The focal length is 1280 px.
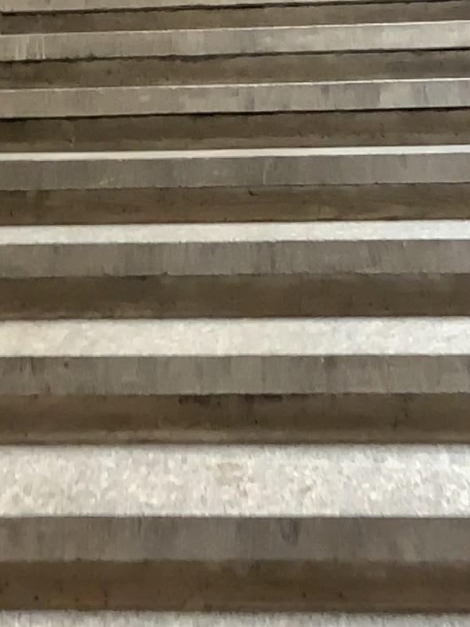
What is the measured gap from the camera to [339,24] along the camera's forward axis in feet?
11.2

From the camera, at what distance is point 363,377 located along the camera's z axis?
2111 mm

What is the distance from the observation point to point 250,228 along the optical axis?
8.54ft

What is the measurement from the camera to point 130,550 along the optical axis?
1829 mm

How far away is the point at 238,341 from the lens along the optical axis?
2.22 m

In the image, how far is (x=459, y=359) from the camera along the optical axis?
2105 mm

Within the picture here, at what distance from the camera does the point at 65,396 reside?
2183 millimetres

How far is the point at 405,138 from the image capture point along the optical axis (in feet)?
9.31

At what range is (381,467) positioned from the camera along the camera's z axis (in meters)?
1.95
